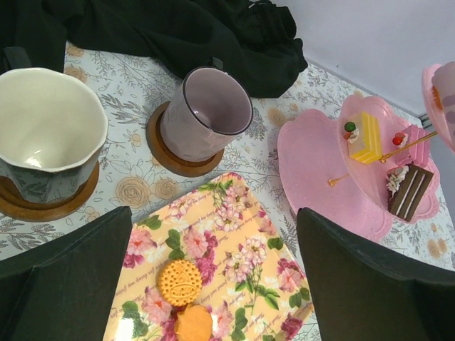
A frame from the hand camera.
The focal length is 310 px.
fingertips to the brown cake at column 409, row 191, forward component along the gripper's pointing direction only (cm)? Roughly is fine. 15 centimetres
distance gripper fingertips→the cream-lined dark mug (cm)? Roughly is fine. 22 centimetres
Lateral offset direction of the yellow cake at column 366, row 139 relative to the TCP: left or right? right
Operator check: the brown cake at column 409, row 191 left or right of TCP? right
